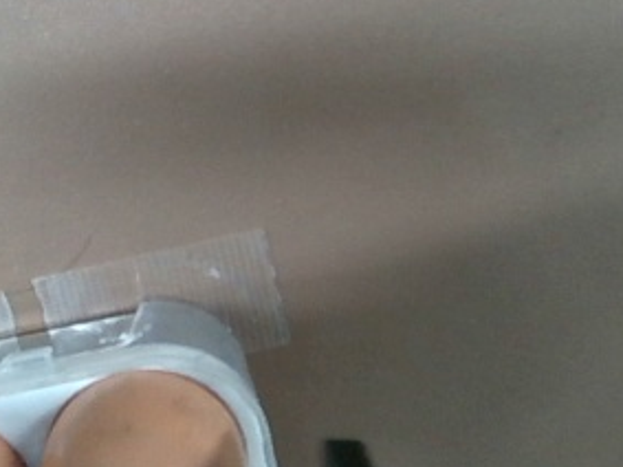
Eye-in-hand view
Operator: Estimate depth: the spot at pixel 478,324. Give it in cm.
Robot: 22.3 cm
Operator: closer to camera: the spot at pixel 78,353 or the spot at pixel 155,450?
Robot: The spot at pixel 155,450
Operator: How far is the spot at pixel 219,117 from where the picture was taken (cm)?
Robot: 19.9 cm
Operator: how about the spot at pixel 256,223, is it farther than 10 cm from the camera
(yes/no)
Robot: Yes
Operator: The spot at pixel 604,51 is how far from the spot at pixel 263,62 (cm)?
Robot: 8.1 cm
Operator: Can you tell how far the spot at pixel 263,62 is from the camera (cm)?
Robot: 19.7 cm
